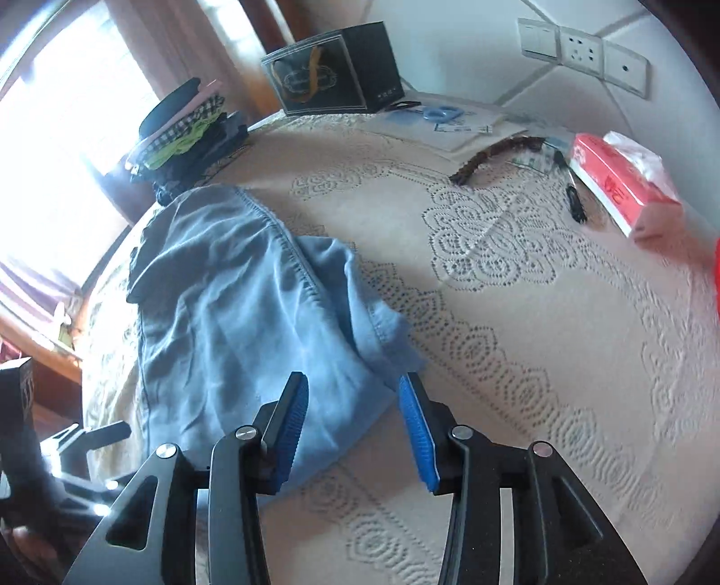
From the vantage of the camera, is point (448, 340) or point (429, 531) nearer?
point (429, 531)

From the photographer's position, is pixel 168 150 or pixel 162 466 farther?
pixel 168 150

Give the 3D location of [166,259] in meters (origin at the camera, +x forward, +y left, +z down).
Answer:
(0.280, 0.229, -0.058)

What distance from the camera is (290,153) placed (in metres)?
0.428

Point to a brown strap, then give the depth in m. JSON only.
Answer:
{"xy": [483, 155], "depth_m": 0.275}

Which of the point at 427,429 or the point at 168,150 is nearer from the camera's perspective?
the point at 427,429

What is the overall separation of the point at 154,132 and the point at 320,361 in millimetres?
570

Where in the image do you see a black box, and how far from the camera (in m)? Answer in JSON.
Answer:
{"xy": [333, 77], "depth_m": 0.402}

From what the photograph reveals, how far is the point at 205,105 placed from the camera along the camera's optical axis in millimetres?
399

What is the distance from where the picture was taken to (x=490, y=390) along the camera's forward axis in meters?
0.154

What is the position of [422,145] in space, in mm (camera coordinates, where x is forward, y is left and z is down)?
(320, -92, -217)

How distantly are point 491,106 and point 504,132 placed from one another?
134 mm

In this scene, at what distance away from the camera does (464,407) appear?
15.4 cm

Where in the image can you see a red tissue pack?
(621, 180)

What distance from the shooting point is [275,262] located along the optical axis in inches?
8.83

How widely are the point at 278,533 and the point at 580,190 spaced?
409 mm

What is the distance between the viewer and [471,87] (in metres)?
0.444

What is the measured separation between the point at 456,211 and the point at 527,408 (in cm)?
18.3

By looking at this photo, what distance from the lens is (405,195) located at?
27.2 centimetres

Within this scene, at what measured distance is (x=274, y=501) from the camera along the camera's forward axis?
0.151m
